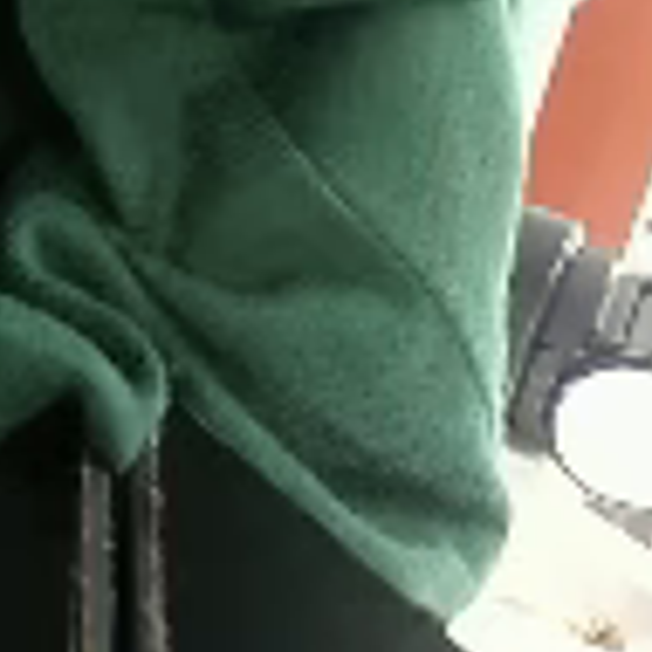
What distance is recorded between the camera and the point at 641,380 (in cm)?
59.9

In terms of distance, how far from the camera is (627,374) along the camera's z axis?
1.963 feet

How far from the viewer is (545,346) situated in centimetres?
61.5

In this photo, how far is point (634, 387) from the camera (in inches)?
23.66

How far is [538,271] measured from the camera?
610 mm

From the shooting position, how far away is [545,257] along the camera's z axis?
612 mm
